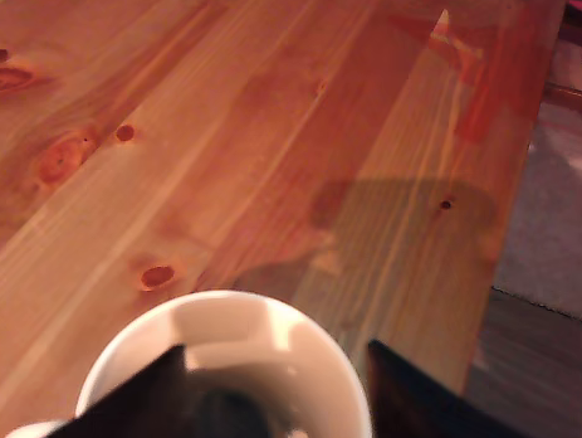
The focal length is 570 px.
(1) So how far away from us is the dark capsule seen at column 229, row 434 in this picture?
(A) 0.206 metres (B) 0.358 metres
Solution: (A) 0.206 metres
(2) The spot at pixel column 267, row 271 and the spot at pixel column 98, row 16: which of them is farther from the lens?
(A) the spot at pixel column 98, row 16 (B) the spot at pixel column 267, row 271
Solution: (A) the spot at pixel column 98, row 16
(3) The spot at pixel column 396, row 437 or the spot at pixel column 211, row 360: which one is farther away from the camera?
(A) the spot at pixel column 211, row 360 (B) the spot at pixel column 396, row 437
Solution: (A) the spot at pixel column 211, row 360
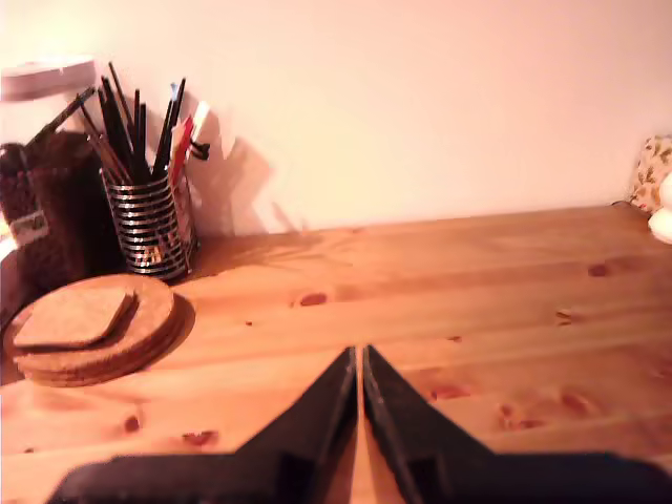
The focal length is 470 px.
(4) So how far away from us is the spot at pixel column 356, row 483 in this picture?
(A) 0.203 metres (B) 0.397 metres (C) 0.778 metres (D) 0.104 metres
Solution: (B) 0.397 metres
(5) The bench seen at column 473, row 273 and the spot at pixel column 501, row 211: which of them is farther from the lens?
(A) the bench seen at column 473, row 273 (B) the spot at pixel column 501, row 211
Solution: (B) the spot at pixel column 501, row 211
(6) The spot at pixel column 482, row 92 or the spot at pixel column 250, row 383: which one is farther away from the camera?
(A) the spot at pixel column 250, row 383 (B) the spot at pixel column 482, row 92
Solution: (B) the spot at pixel column 482, row 92
